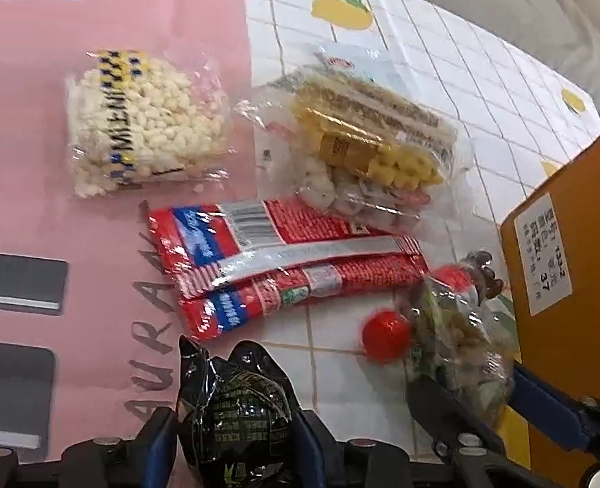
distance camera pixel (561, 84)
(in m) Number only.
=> 0.538
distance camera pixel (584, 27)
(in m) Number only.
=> 0.707
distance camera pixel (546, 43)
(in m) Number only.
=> 0.601
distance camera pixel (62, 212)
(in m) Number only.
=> 0.193
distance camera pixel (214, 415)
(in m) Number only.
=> 0.127
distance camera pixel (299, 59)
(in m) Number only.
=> 0.315
